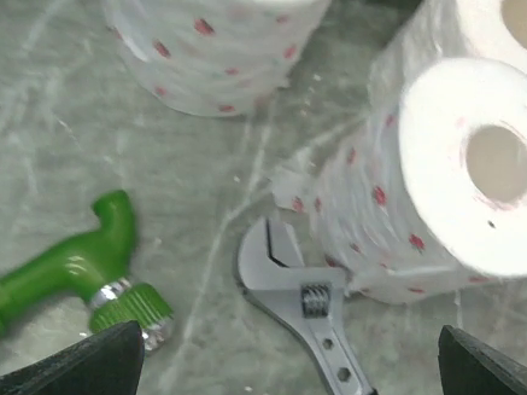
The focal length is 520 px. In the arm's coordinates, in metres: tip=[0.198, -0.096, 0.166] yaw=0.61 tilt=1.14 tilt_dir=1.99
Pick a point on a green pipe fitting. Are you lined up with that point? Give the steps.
Green pipe fitting: at (59, 277)
Spot straight below the gripper: (191, 360)
Gap right in the image: about -0.070 m
Gap up in the image: about 0.036 m
Image right, in the arm's axes = (cos(yaw), sin(yaw)) = (cos(0.61), sin(0.61)) = (0.820, 0.573)
Image up, in the arm's axes = (-sin(yaw), cos(yaw)) = (-0.573, 0.820)
Move = gap right * image right + gap up * image up = -0.070 * (0.820, 0.573) + 0.036 * (-0.573, 0.820) = (-0.078, -0.011) m
New position = tip + move = (0.198, -0.096) + (-0.078, -0.011) = (0.120, -0.107) m
Distance to move = sqrt((-0.078)^2 + (-0.011)^2) = 0.079 m
Lined up (within 0.02 m)? 0.079 >= 0.02, so no
